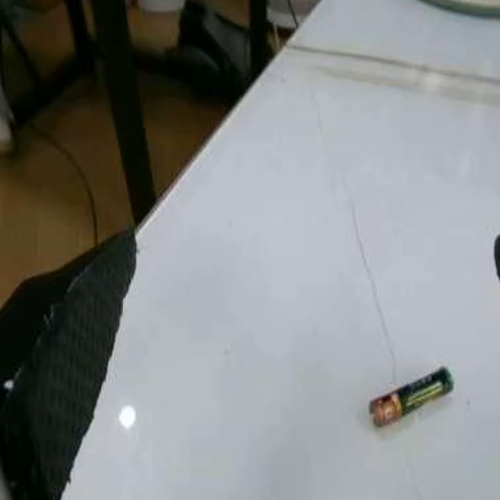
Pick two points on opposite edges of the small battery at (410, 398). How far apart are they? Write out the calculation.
Real size ≈ 4.3 cm
Opposite edges: (372, 416), (451, 379)
Size in pixels = √((451 − 372)² + (416 − 379)²) = 87 px
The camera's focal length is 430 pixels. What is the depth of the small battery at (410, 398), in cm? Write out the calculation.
Distance = focal length × real size ÷ size in pixels = 430 × 4.3 ÷ 87 = 21.3 cm
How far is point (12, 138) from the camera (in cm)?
165.5
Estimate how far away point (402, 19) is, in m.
0.45
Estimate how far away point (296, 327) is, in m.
0.24
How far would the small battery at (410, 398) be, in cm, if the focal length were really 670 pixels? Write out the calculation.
Distance = focal length × real size ÷ size in pixels = 670 × 4.3 ÷ 87 = 33.1 cm
